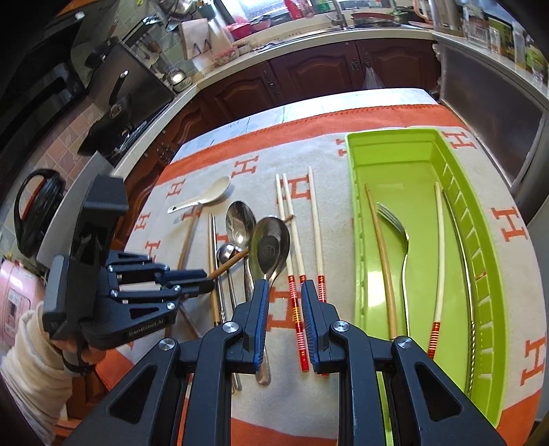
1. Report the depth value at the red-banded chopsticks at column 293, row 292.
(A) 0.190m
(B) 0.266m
(A) 0.190m
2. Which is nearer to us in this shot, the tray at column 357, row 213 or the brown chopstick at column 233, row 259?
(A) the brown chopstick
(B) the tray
(B) the tray
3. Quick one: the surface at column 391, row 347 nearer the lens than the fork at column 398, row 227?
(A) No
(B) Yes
(B) Yes
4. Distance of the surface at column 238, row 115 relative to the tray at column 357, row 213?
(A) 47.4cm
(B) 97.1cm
(B) 97.1cm
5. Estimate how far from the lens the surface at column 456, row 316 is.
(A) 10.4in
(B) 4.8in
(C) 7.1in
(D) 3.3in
(B) 4.8in
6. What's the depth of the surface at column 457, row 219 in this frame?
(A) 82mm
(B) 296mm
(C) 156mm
(C) 156mm
